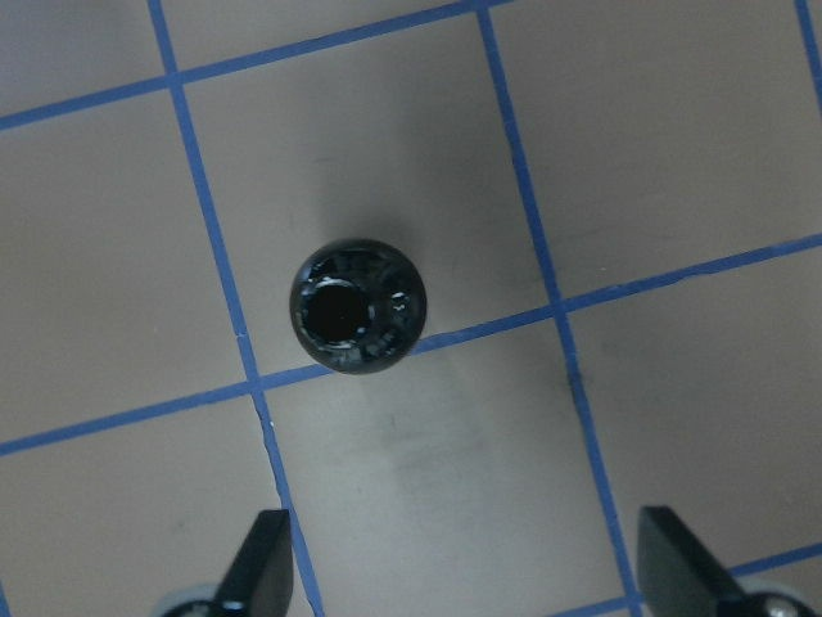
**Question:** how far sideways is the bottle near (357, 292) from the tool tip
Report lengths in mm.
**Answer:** 45 mm left

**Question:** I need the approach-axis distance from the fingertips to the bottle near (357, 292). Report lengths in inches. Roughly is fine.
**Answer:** About 7 in

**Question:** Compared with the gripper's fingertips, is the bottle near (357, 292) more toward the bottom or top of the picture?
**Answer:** Top

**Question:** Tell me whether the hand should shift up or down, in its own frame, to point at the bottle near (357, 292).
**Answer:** Up

